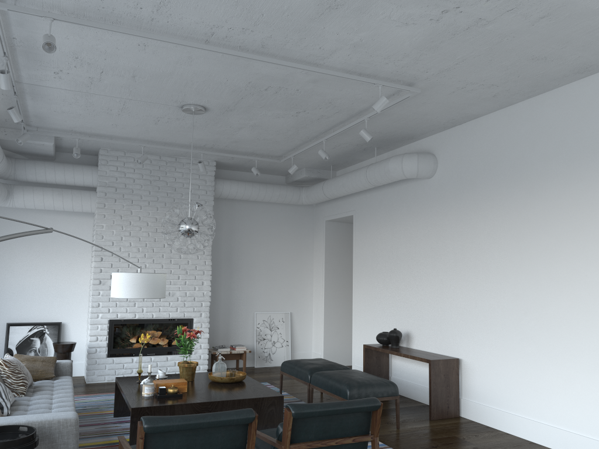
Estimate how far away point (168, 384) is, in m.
4.660
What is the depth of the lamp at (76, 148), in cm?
649.0
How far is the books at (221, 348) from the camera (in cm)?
795.9
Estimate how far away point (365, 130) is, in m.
5.429
